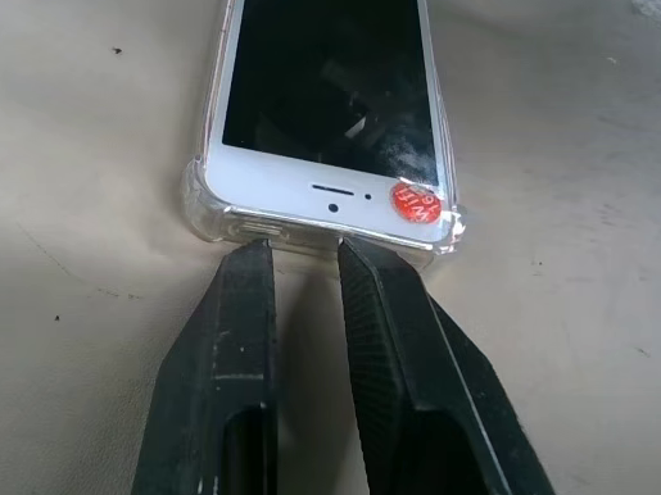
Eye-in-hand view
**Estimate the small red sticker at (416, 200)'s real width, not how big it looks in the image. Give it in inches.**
0.4

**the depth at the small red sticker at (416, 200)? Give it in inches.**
4.2

